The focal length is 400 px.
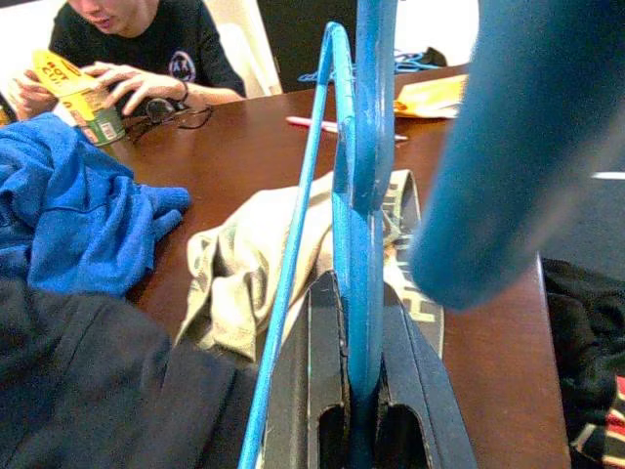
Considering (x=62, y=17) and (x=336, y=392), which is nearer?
(x=336, y=392)

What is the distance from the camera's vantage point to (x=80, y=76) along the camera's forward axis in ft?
2.263

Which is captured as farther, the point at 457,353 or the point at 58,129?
the point at 58,129

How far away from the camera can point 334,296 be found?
8.7 centimetres

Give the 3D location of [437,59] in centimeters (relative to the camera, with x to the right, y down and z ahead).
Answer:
(29.4, -39.9, 93.2)

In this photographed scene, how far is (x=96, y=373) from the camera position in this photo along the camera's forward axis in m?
0.191

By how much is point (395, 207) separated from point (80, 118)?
63.6 cm

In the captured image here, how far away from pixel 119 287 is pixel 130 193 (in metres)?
0.097

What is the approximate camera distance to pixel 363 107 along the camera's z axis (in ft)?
0.205

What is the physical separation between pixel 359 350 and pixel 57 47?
1.116 m

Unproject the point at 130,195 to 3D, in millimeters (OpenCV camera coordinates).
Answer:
(-161, -30, 355)

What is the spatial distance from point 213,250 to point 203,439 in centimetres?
11.7

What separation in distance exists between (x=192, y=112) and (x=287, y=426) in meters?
0.784

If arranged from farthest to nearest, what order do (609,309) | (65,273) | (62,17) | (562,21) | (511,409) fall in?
(62,17) → (609,309) → (65,273) → (511,409) → (562,21)

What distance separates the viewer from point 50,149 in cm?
34.5

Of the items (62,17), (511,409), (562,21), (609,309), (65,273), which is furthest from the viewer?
(62,17)

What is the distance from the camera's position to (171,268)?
33.3 cm

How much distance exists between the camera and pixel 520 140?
69 millimetres

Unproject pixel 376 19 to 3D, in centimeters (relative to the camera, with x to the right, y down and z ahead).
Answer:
(1.0, -3.2, 6.1)

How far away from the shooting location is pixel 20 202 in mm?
292

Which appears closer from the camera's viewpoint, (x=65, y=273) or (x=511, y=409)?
(x=511, y=409)

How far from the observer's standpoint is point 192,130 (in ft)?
2.187
